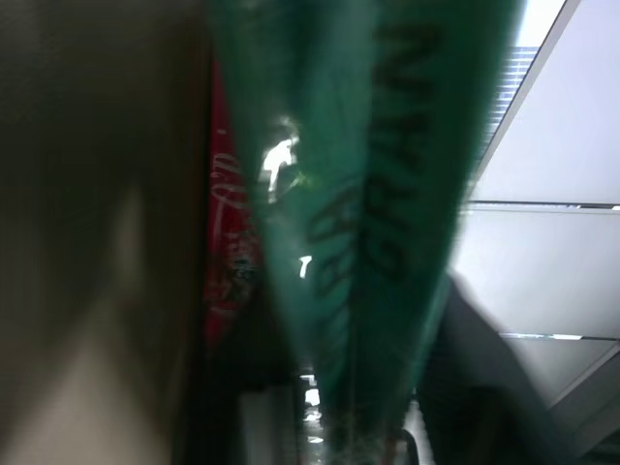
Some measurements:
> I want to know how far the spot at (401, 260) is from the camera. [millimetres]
Depth: 63mm.
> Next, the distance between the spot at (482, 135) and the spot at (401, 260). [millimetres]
Roughly 27mm in a straight line.
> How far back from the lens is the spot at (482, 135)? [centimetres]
Roughly 7cm from the viewpoint.
